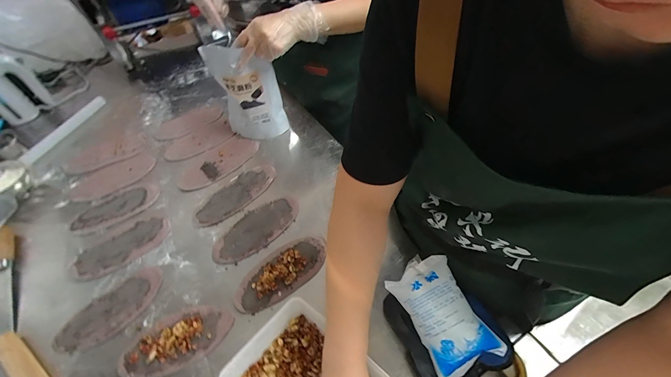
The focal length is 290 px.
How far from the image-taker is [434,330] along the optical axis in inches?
15.78

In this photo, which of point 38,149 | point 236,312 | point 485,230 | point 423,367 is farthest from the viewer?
point 38,149

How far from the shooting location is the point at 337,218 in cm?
34.8

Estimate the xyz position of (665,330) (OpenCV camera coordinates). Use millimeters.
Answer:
(289, 124, 251)

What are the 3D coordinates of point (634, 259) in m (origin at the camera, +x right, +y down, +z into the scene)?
(0.216, 0.051, 0.207)

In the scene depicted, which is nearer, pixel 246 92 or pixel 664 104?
pixel 664 104

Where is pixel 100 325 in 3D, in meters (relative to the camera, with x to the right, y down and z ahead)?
(-0.392, 0.229, 0.477)

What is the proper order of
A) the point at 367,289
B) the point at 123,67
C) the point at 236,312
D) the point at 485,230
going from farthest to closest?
the point at 123,67 > the point at 236,312 > the point at 367,289 > the point at 485,230

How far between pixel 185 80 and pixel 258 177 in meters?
0.548

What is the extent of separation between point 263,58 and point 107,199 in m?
0.475

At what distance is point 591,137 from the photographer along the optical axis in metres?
0.181

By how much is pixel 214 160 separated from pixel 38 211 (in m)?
0.436

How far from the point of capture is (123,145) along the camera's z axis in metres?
0.766

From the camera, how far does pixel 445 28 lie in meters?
0.208

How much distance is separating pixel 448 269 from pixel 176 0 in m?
1.203

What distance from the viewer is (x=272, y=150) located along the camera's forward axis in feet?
2.458

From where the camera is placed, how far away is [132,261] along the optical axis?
1.811 ft

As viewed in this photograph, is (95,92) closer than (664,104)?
No

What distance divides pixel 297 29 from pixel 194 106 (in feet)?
1.556

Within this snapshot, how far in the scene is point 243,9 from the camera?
1.255m

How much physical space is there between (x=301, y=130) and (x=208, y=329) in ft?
1.703

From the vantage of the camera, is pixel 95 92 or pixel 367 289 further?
pixel 95 92

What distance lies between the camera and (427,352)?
417 mm
